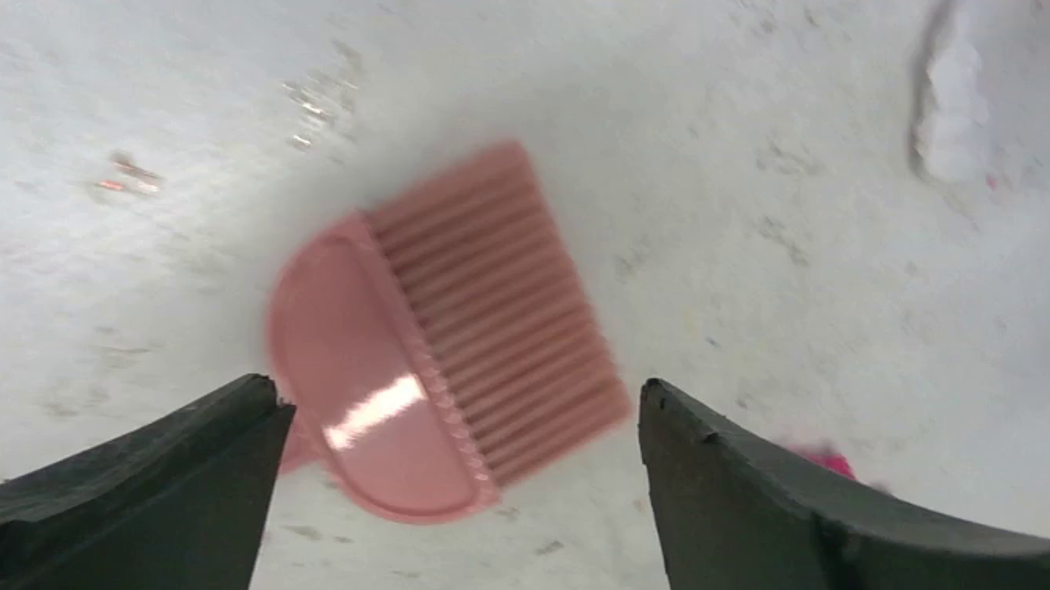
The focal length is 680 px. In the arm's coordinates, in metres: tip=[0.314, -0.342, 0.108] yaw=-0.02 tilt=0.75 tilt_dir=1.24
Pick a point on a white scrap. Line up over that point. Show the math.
White scrap: pixel (951, 140)
Spot straight below the gripper: (393, 312)
Error right in the picture ≈ 0.228 m
Error up in the picture ≈ 0.066 m
Picture right, in the arm's axes = (cos(yaw), sin(yaw)) = (cos(-0.02), sin(-0.02)) = (1.000, -0.020)
Picture up, in the arm's axes = (-sin(yaw), cos(yaw)) = (0.020, 1.000)
Move = error right × picture right + error up × picture up = 0.228 × (1.000, -0.020) + 0.066 × (0.020, 1.000) = (0.229, 0.061) m
New position = tip + move = (0.314, -0.342) + (0.229, 0.061) = (0.543, -0.281) m
Length of the move = √(0.229² + 0.061²) = 0.237 m
Lined up to begin with (within 0.02 m)? 0.237 ≥ 0.02, so no
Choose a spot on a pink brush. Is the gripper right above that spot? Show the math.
Pink brush: pixel (443, 366)
Spot straight below the gripper: (393, 312)
Error right in the picture ≈ 0.018 m
Error up in the picture ≈ -0.021 m
Picture right, in the arm's axes = (cos(yaw), sin(yaw)) = (cos(-0.02), sin(-0.02)) = (1.000, -0.020)
Picture up, in the arm's axes = (-sin(yaw), cos(yaw)) = (0.020, 1.000)
Move = error right × picture right + error up × picture up = 0.018 × (1.000, -0.020) + (-0.021) × (0.020, 1.000) = (0.018, -0.021) m
New position = tip + move = (0.314, -0.342) + (0.018, -0.021) = (0.332, -0.363) m
Length of the move = √(0.018² + (-0.021)²) = 0.028 m
Lined up (within 0.02 m)? 0.028 ≥ 0.02, so no
